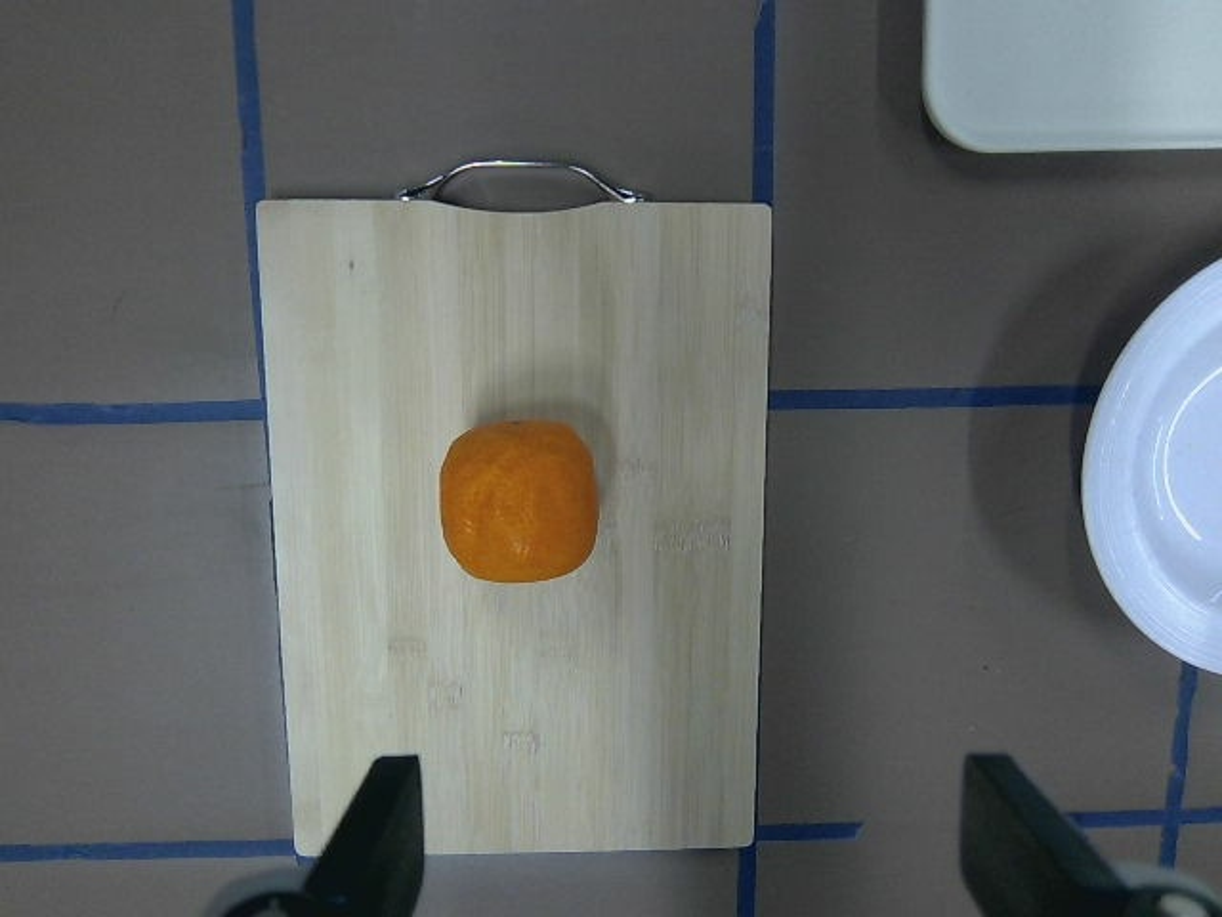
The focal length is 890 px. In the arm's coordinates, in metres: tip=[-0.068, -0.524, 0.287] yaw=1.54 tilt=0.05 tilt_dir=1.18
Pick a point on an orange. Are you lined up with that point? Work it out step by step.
Orange: at (520, 491)
Spot straight below the gripper: (620, 504)
Error right in the picture ~ -0.044 m
Error up in the picture ~ 0.019 m
Picture right, in the arm's axes = (cos(yaw), sin(yaw)) = (cos(1.54), sin(1.54)) = (0.031, 1.000)
Picture up, in the arm's axes = (-sin(yaw), cos(yaw)) = (-1.000, 0.031)
Move = error right * picture right + error up * picture up = -0.044 * (0.031, 1.000) + 0.019 * (-1.000, 0.031) = (-0.020, -0.043) m
Target = tip + move = (-0.068, -0.524) + (-0.020, -0.043) = (-0.088, -0.567) m
Distance to move = sqrt((-0.020)**2 + (-0.043)**2) = 0.047 m
Lined up (within 0.02 m)? 0.047 >= 0.02, so no
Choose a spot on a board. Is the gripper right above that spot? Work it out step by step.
Board: at (575, 711)
Spot straight below the gripper: (620, 504)
Error right in the picture ~ -0.026 m
Error up in the picture ~ -0.109 m
Picture right, in the arm's axes = (cos(yaw), sin(yaw)) = (cos(1.54), sin(1.54)) = (0.031, 1.000)
Picture up, in the arm's axes = (-sin(yaw), cos(yaw)) = (-1.000, 0.031)
Move = error right * picture right + error up * picture up = -0.026 * (0.031, 1.000) + (-0.109) * (-1.000, 0.031) = (0.108, -0.029) m
Target = tip + move = (-0.068, -0.524) + (0.108, -0.029) = (0.040, -0.553) m
Distance to move = sqrt(0.108**2 + (-0.029)**2) = 0.112 m
Lined up (within 0.02 m)? 0.112 >= 0.02, so no
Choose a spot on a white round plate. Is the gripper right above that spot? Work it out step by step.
White round plate: at (1152, 467)
Spot straight below the gripper: (620, 504)
Error right in the picture ~ 0.266 m
Error up in the picture ~ 0.012 m
Picture right, in the arm's axes = (cos(yaw), sin(yaw)) = (cos(1.54), sin(1.54)) = (0.031, 1.000)
Picture up, in the arm's axes = (-sin(yaw), cos(yaw)) = (-1.000, 0.031)
Move = error right * picture right + error up * picture up = 0.266 * (0.031, 1.000) + 0.012 * (-1.000, 0.031) = (-0.004, 0.266) m
Target = tip + move = (-0.068, -0.524) + (-0.004, 0.266) = (-0.072, -0.258) m
Distance to move = sqrt((-0.004)**2 + 0.266**2) = 0.266 m
Lined up (within 0.02 m)? 0.266 >= 0.02, so no
